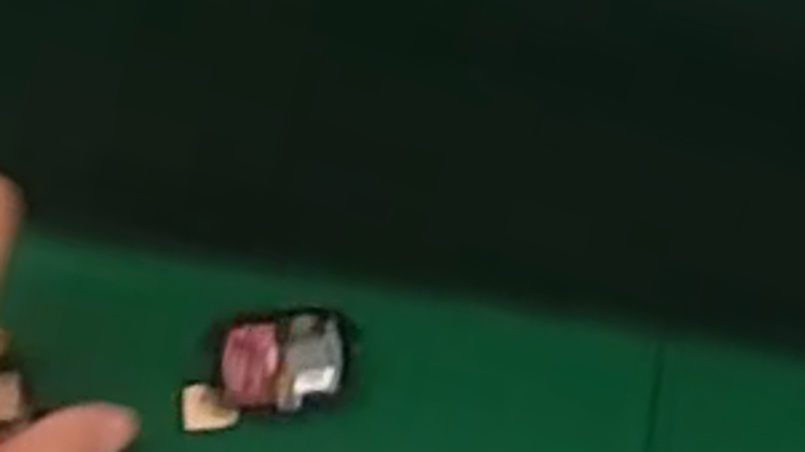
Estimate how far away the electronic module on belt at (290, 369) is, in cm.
47.4
